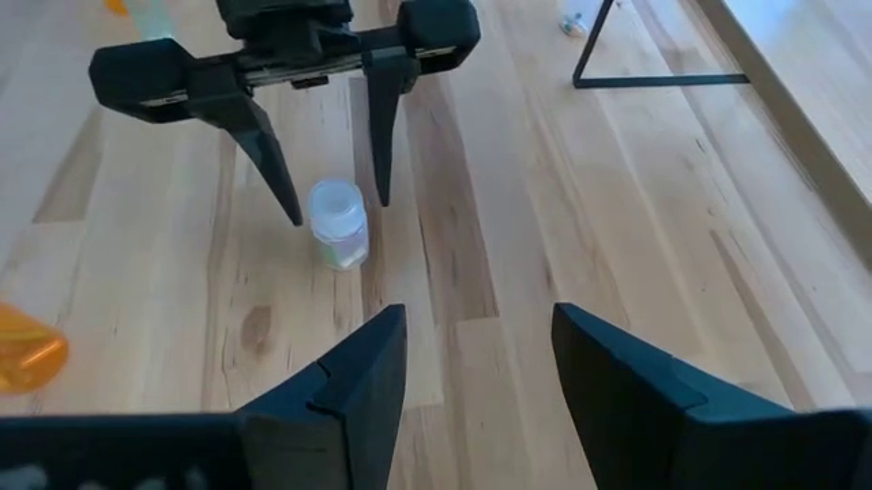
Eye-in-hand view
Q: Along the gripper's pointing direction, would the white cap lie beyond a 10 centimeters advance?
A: Yes
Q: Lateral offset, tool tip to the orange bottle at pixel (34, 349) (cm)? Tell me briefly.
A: 23.4 centimeters left, roughly.
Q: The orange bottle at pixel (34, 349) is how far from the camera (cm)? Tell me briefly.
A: 23.8 centimeters.
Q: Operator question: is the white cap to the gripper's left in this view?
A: Yes
